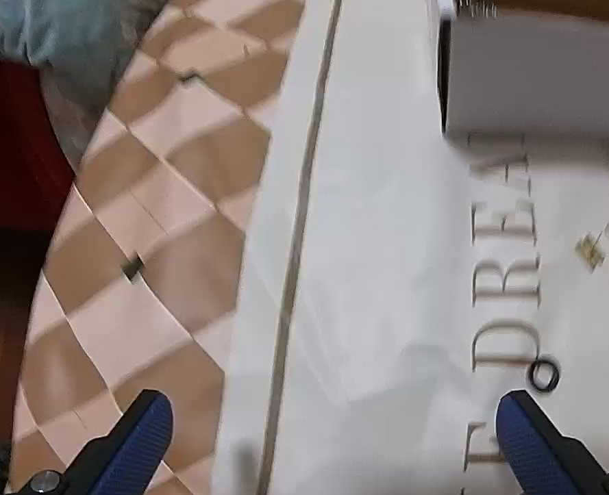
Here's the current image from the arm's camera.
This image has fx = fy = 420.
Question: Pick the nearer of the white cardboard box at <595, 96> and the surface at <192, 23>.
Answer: white cardboard box at <595, 96>

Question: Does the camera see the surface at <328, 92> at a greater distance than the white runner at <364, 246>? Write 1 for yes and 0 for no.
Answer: 1

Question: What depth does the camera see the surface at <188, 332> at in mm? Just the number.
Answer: 175

